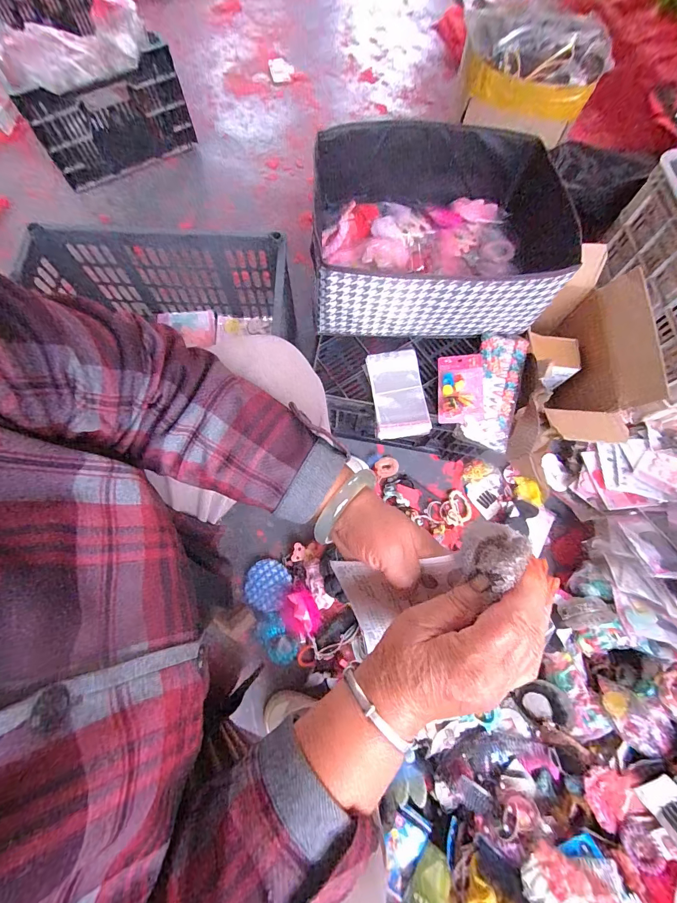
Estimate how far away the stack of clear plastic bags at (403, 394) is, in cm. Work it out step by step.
Endpoints: (392, 351), (406, 438)
Physical size ≈ 16.4 cm
Size in the image = √((406 − 392)² + (438 − 351)²) = 88 px
Focal length ≈ 360 px
Distance = focal length × physical size ÷ size in the image = 360 × 16.4 ÷ 88 = 67.1 cm
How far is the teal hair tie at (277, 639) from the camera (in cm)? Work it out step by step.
Endpoints: (260, 617), (291, 663)
Physical size ≈ 10.7 cm
Size in the image = √((291 − 260)² + (663 − 617)²) = 55 px
Distance = focal length × physical size ÷ size in the image = 360 × 10.7 ÷ 55 = 70.0 cm
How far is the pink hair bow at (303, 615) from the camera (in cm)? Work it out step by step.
Endpoints: (301, 585), (301, 638)
Physical size ≈ 10.0 cm
Size in the image = 638 − 585 = 53 px
Distance = focal length × physical size ÷ size in the image = 360 × 10.0 ÷ 53 = 67.9 cm
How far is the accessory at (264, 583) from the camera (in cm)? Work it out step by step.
Endpoints: (267, 558), (267, 614)
Physical size ≈ 11.3 cm
Size in the image = 614 − 558 = 56 px
Distance = focal length × physical size ÷ size in the image = 360 × 11.3 ÷ 56 = 72.6 cm
